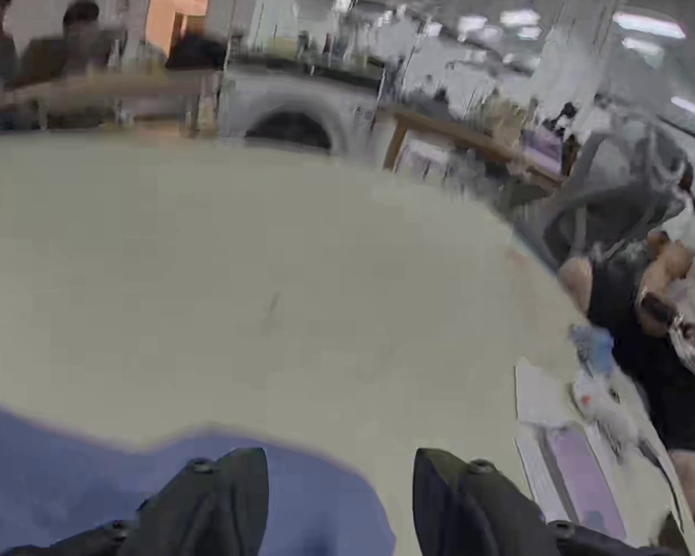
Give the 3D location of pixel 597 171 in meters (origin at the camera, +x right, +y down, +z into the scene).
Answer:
(0.866, -0.395, 0.871)

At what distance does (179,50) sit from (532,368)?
1348 mm

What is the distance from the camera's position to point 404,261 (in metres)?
0.51

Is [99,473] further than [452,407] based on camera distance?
No

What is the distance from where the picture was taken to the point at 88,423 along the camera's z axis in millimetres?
181

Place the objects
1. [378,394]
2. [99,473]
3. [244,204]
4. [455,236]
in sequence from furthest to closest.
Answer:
[455,236] > [244,204] > [378,394] > [99,473]

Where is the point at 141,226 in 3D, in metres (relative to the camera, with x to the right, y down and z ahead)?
(-0.295, -0.082, 0.402)

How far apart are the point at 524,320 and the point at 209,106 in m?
1.28

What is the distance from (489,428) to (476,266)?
0.35 m

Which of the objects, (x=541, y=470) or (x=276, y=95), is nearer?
(x=541, y=470)

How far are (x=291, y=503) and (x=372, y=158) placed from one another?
127.3 cm

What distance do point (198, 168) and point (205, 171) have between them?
0.03 metres

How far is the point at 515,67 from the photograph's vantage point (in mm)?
5730

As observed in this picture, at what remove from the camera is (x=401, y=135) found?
4.050 ft

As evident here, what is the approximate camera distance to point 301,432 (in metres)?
0.24

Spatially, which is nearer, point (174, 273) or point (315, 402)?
point (315, 402)

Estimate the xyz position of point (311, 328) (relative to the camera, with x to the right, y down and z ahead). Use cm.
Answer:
(-3.8, 5.3, 33.4)

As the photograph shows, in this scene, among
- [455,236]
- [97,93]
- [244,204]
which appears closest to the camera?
[244,204]

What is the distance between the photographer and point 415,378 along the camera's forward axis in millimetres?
315

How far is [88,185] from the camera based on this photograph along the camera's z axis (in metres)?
0.46

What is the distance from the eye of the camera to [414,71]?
619.7 cm

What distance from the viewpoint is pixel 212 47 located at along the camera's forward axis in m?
0.90

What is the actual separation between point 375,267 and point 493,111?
122.0cm
